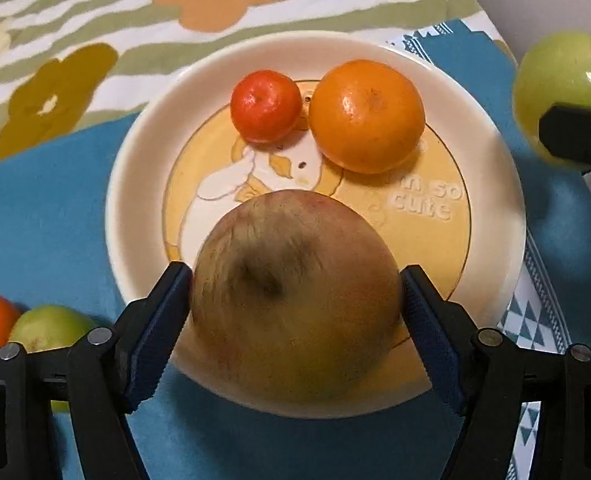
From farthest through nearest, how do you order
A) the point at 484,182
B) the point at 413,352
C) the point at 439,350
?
the point at 484,182 > the point at 413,352 > the point at 439,350

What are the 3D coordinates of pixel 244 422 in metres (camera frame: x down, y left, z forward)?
(0.086, 0.023, 0.142)

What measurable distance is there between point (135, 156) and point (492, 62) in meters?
0.255

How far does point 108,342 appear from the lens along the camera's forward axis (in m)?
0.072

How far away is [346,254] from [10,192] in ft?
0.790

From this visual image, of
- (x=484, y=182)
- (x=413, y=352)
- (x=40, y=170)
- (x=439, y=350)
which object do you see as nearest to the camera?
(x=439, y=350)

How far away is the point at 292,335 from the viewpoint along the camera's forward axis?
8.8 centimetres

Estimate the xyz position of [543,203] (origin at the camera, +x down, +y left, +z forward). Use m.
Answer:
(-0.016, -0.154, 0.171)

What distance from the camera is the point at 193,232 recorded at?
0.548ft

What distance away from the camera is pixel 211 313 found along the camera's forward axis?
0.094m

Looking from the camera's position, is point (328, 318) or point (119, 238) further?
point (119, 238)

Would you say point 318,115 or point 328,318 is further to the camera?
point 318,115

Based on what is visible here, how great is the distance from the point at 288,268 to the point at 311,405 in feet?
0.195

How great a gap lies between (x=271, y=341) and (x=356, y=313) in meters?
0.024

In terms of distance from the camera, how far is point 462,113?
0.539ft

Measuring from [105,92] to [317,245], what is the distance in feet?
1.630

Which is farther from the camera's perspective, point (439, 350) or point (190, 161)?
point (190, 161)

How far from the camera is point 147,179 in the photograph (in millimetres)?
160

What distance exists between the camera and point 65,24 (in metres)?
0.509

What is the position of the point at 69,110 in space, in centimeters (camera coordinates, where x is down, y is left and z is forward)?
(-18.6, 36.0, 42.7)

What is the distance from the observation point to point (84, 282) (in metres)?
0.164

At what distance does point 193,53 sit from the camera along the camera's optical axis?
47.0 cm

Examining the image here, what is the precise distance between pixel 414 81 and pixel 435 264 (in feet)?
0.345
